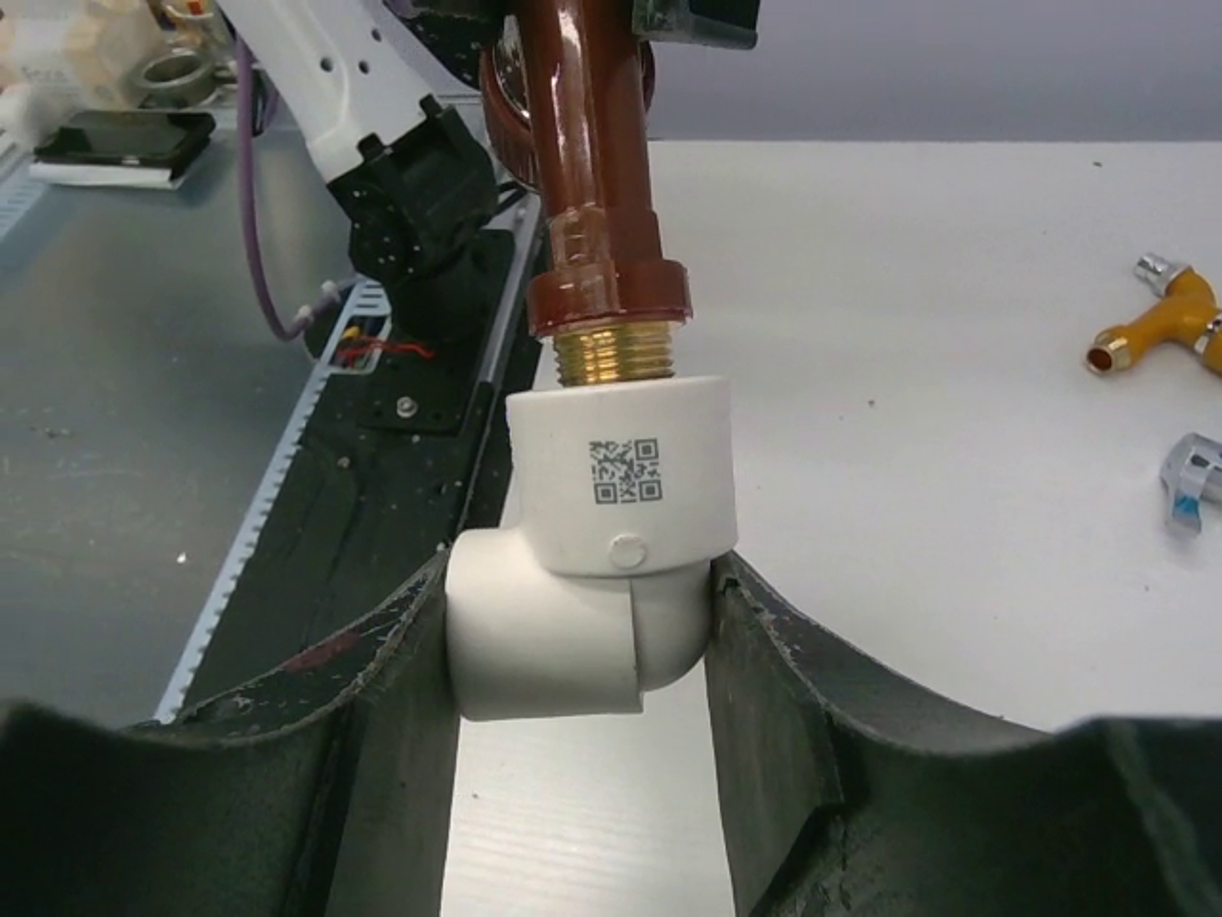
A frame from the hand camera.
the depth at the white elbow fitting?
A: 6.3 centimetres
B: 25.3 centimetres
C: 3.1 centimetres
D: 12.6 centimetres
D
Measured side to side, is the white elbow fitting larger than 2.1 centimetres?
A: No
B: Yes
B
